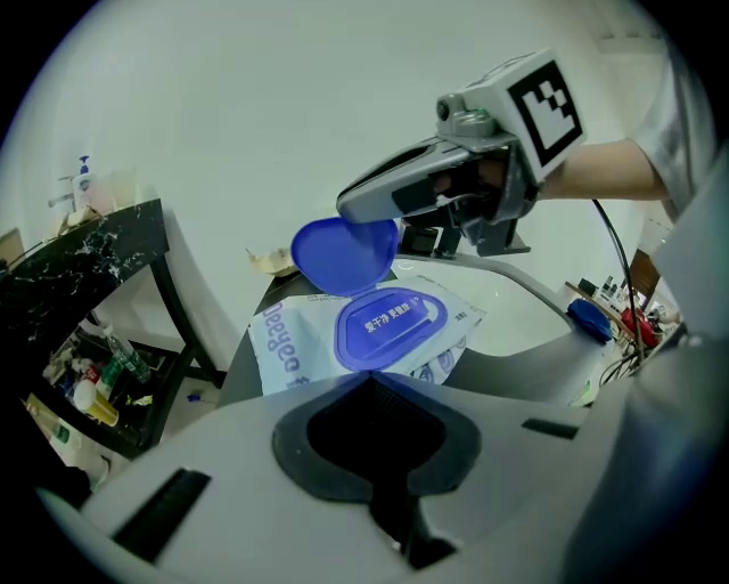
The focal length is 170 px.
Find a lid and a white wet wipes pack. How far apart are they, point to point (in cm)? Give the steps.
Lid: pixel (343, 258), depth ~ 17.1 cm
White wet wipes pack: pixel (297, 338), depth ~ 10.5 cm
Gap across the image ~ 6.7 cm
Depth gap = 17.1 - 10.5 = 6.6 cm
Straight-line distance = sqrt(gap across the image**2 + depth gap**2) = sqrt(6.7**2 + 6.6**2) = 9.4 cm
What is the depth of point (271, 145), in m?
0.29
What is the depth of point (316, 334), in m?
0.11
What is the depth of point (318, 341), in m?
0.11
